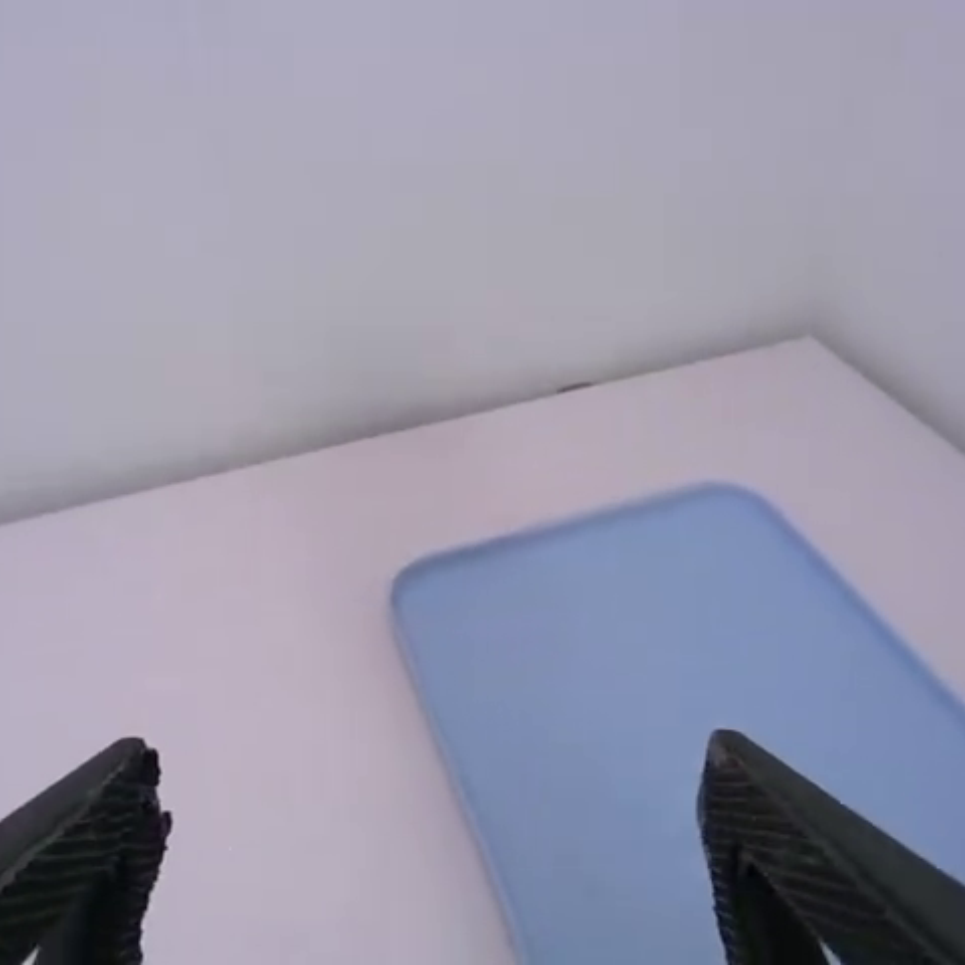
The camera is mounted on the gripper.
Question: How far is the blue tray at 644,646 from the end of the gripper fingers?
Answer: 39.3 centimetres.

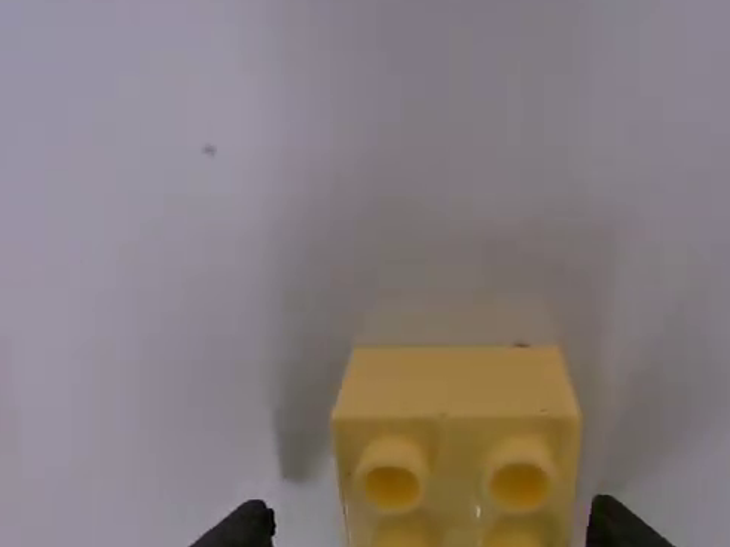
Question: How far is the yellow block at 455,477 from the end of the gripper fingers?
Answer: 2.4 centimetres.

